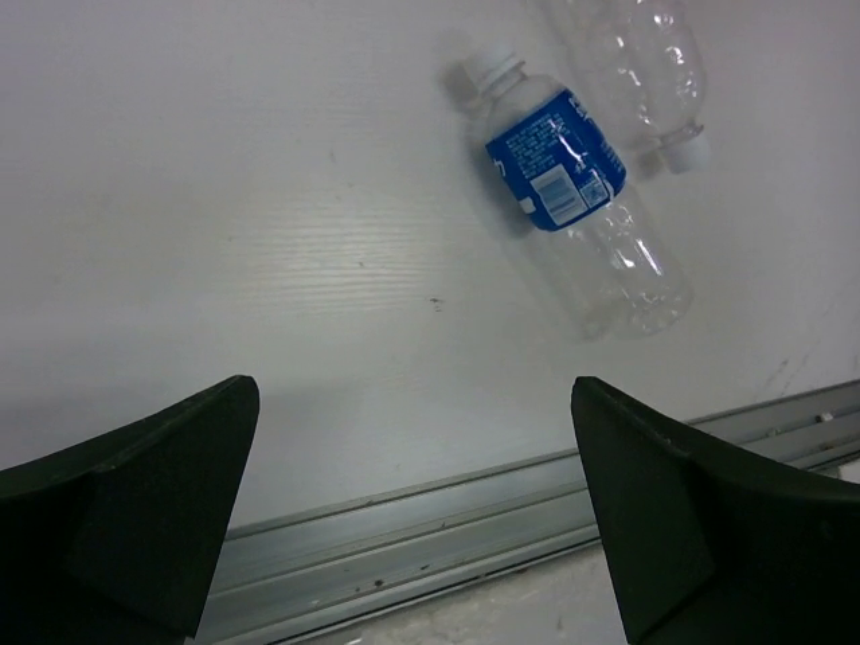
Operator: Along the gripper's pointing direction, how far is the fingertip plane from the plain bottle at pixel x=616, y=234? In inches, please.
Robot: about 7.0 in
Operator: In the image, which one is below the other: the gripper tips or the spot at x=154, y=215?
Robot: the gripper tips
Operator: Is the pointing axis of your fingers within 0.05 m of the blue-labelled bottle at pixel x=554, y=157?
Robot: nope
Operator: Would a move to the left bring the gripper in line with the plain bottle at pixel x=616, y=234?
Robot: nope
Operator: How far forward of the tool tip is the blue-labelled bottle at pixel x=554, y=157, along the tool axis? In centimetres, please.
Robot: about 18.5 cm
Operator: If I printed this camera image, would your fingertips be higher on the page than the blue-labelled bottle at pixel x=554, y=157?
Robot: nope
